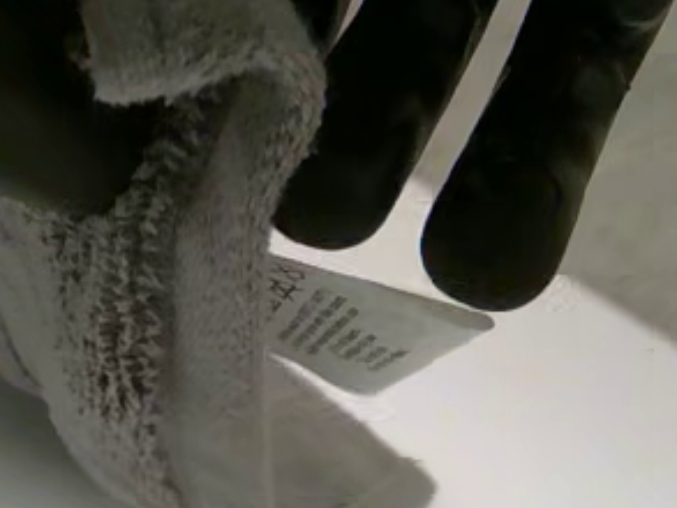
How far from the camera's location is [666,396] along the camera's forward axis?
64.6cm

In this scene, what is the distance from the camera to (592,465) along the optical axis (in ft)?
1.806

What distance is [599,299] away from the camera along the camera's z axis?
71.8cm

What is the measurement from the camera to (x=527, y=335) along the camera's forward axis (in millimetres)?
635

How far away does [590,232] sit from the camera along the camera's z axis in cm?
71.7

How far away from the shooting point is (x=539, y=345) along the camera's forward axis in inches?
24.80

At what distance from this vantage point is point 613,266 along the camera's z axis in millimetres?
717

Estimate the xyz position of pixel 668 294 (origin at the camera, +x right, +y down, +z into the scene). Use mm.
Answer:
(239, 31, 708)

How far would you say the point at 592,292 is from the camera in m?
0.723

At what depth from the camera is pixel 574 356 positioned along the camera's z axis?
0.638 m
